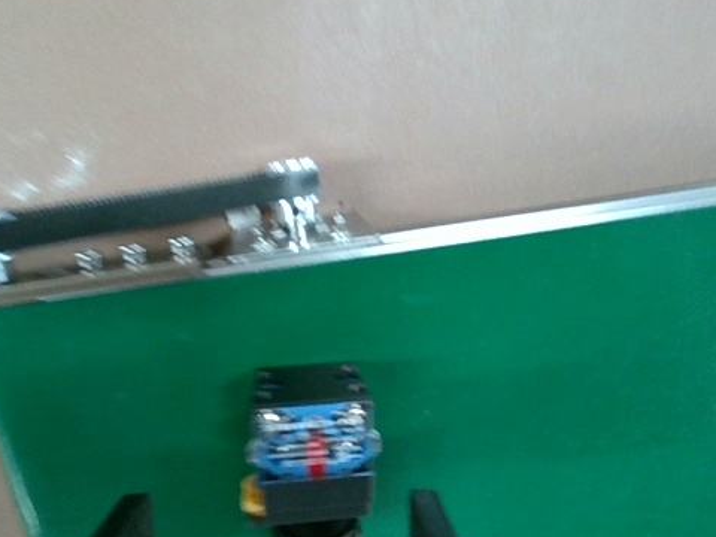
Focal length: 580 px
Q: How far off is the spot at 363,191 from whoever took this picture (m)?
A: Estimated at 0.242 m.
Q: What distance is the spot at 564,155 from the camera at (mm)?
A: Maybe 253 mm.
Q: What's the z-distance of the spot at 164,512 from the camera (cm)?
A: 19.0 cm or so.
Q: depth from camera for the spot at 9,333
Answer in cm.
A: Depth: 16.7 cm.
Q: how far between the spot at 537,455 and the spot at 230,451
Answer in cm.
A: My estimate is 10.7 cm.
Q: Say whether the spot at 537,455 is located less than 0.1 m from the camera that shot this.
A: nope
